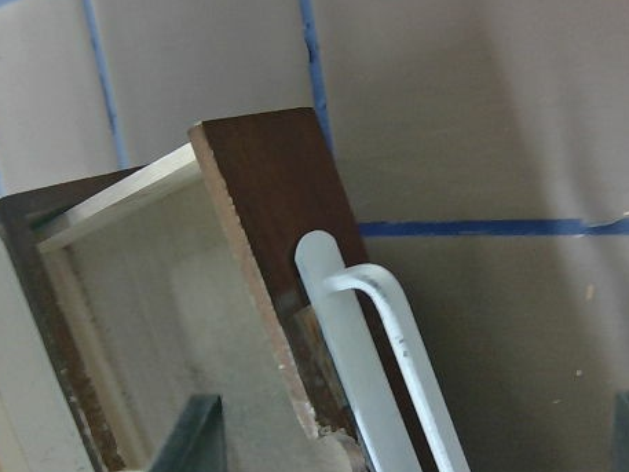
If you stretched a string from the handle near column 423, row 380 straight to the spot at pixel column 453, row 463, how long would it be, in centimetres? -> 3.8
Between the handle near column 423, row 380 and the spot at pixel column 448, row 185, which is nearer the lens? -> handle near column 423, row 380
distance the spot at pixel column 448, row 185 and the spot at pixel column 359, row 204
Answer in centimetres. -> 7.0
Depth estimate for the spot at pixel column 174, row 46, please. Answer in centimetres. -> 51.8
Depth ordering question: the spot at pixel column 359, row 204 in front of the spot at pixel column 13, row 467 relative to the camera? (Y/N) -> N
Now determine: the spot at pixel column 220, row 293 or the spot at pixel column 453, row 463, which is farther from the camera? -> spot at pixel column 220, row 293
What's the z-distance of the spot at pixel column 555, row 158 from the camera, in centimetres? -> 35.5
